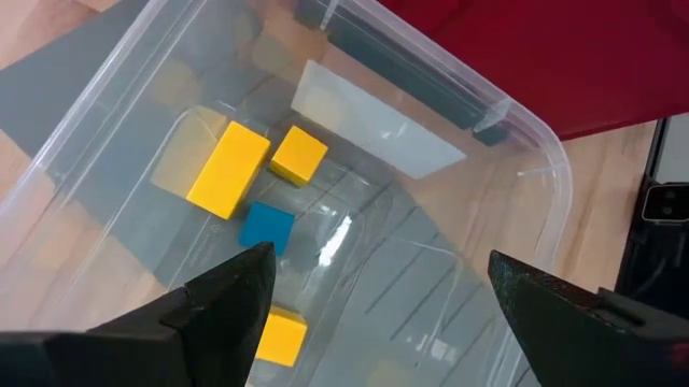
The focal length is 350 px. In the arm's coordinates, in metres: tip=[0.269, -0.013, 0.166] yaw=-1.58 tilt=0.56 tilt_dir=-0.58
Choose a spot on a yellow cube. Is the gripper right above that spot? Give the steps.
Yellow cube: at (299, 154)
Spot straight below the gripper: (290, 245)
Offset right in the picture ≈ -0.001 m
Offset up in the picture ≈ 0.065 m
Picture right, in the arm's axes = (cos(yaw), sin(yaw)) = (cos(-1.58), sin(-1.58)) = (-0.009, -1.000)
Picture up, in the arm's axes = (-sin(yaw), cos(yaw)) = (1.000, -0.009)
Move = offset right * picture right + offset up * picture up = -0.001 * (-0.009, -1.000) + 0.065 * (1.000, -0.009) = (0.065, 0.000) m
New position = tip + move = (0.269, -0.013) + (0.065, 0.000) = (0.334, -0.013) m
Distance to move = sqrt(0.065^2 + 0.000^2) = 0.065 m
Lined up (within 0.02 m)? 0.065 >= 0.02, so no
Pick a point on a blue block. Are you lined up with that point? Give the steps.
Blue block: at (269, 221)
Spot straight below the gripper: (290, 245)
Offset right in the picture ≈ -0.018 m
Offset up in the picture ≈ 0.017 m
Picture right, in the arm's axes = (cos(yaw), sin(yaw)) = (cos(-1.58), sin(-1.58)) = (-0.009, -1.000)
Picture up, in the arm's axes = (-sin(yaw), cos(yaw)) = (1.000, -0.009)
Move = offset right * picture right + offset up * picture up = -0.018 * (-0.009, -1.000) + 0.017 * (1.000, -0.009) = (0.017, 0.018) m
New position = tip + move = (0.269, -0.013) + (0.017, 0.018) = (0.286, 0.005) m
Distance to move = sqrt(0.017^2 + 0.018^2) = 0.025 m
Lined up (within 0.02 m)? 0.025 >= 0.02, so no
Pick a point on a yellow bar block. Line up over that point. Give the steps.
Yellow bar block: at (223, 182)
Spot straight below the gripper: (290, 245)
Offset right in the picture ≈ -0.050 m
Offset up in the picture ≈ 0.043 m
Picture right, in the arm's axes = (cos(yaw), sin(yaw)) = (cos(-1.58), sin(-1.58)) = (-0.009, -1.000)
Picture up, in the arm's axes = (-sin(yaw), cos(yaw)) = (1.000, -0.009)
Move = offset right * picture right + offset up * picture up = -0.050 * (-0.009, -1.000) + 0.043 * (1.000, -0.009) = (0.043, 0.050) m
New position = tip + move = (0.269, -0.013) + (0.043, 0.050) = (0.312, 0.037) m
Distance to move = sqrt(0.043^2 + 0.050^2) = 0.066 m
Lined up to begin with (within 0.02 m)? 0.066 >= 0.02, so no
